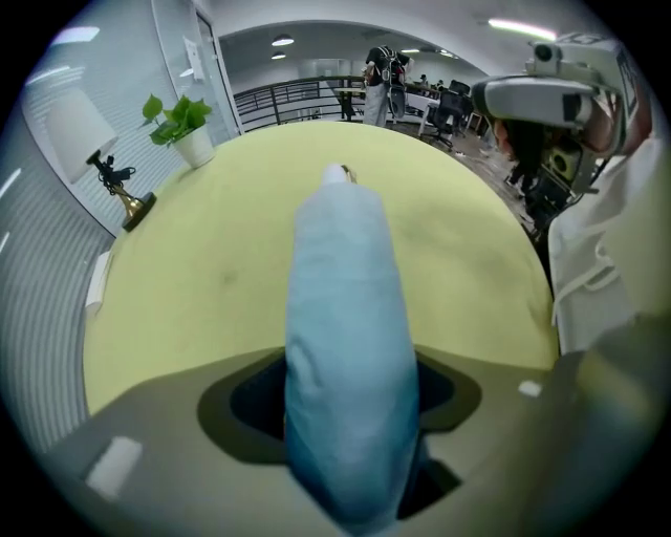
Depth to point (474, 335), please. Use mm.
111mm

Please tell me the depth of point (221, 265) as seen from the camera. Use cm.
15.5cm

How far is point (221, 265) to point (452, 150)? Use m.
3.675m

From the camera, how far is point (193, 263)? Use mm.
158mm

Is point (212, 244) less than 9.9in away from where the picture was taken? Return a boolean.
true

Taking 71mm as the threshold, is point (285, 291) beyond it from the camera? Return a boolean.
true

